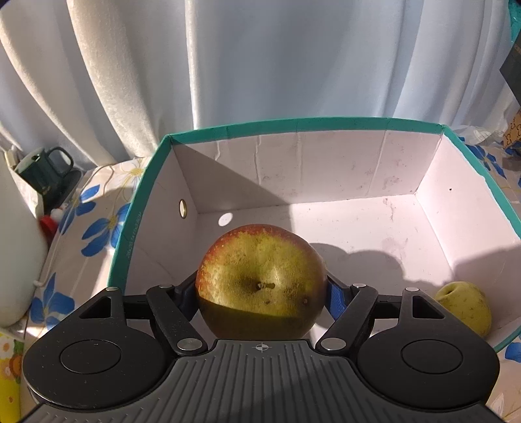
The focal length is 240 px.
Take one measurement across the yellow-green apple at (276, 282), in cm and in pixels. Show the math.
True size ≈ 6.4 cm
Edges: (195, 282), (327, 282)
Size in pixels = 327 - 195 = 132 px
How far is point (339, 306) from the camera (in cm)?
10.3
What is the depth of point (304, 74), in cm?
29.7
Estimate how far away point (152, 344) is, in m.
0.06
